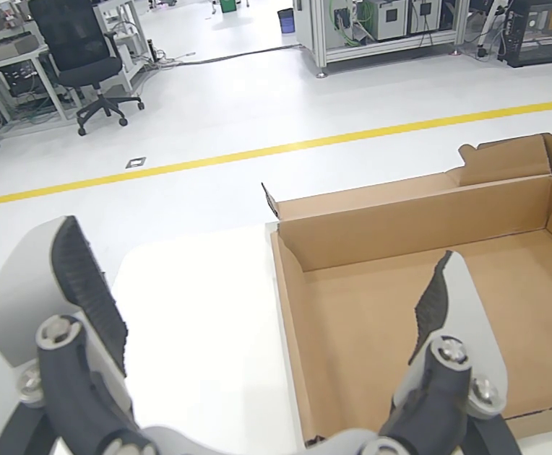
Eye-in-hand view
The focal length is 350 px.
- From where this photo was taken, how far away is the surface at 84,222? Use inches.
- 72.2 in
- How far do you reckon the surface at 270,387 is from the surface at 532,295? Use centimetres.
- 27.1 cm
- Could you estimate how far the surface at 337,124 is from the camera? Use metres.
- 2.271 m
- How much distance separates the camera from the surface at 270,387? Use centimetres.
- 31.8 cm
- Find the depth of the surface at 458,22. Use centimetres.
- 288.6 cm
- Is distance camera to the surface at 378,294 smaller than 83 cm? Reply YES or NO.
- YES
